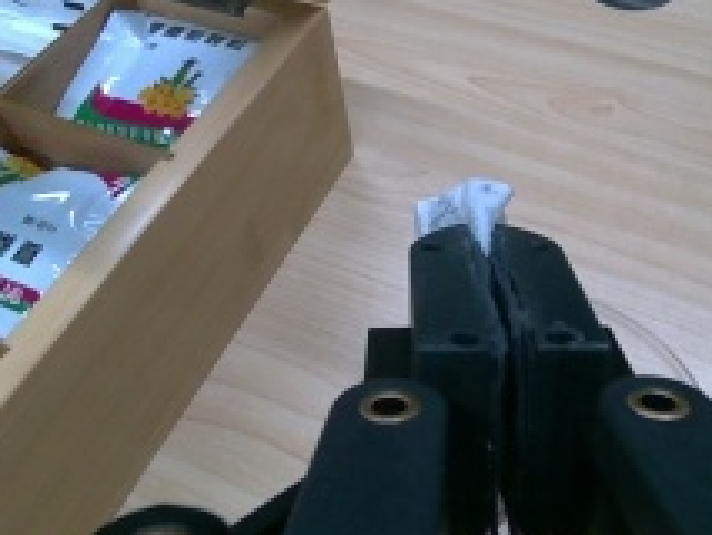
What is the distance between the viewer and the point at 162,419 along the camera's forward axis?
240mm

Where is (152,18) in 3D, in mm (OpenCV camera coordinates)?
(-73, -91, 266)

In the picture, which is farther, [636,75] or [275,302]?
[636,75]

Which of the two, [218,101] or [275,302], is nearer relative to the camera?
[218,101]

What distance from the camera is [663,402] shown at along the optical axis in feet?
0.232

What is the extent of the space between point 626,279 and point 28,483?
20.0 cm

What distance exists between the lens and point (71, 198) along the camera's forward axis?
0.714 ft

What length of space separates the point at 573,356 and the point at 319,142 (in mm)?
212

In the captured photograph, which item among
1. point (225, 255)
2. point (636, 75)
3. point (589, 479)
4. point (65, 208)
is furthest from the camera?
point (636, 75)

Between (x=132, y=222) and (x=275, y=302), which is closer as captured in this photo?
(x=132, y=222)

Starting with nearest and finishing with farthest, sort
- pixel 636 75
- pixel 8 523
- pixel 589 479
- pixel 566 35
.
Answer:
1. pixel 589 479
2. pixel 8 523
3. pixel 636 75
4. pixel 566 35

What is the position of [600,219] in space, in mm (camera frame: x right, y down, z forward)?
(95, -19, 274)

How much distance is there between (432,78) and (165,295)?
17.1 centimetres

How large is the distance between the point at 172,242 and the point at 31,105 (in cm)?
8.2

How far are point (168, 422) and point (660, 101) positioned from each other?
23.6cm

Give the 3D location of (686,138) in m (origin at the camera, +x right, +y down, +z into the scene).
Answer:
(0.139, -0.054, 0.291)

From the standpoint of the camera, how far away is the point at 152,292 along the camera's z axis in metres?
0.212

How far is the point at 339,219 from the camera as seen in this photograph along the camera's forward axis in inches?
11.41

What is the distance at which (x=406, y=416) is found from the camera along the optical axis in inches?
2.75

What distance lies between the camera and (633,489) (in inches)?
2.44

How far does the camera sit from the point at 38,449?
19.2 cm

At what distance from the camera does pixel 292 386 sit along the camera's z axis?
0.252m

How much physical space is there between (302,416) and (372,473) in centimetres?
18.6
